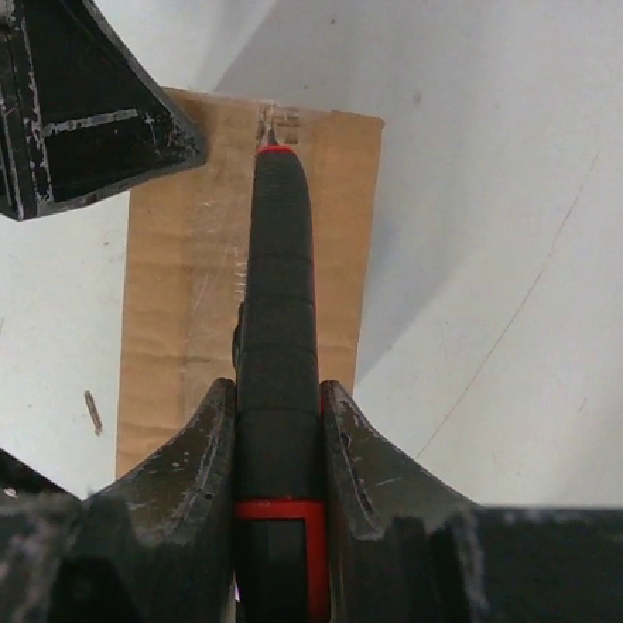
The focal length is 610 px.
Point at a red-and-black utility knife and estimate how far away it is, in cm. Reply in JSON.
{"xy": [280, 534], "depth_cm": 10.7}
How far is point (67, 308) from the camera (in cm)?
37.0
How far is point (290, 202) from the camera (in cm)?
15.8
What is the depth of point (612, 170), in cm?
35.5
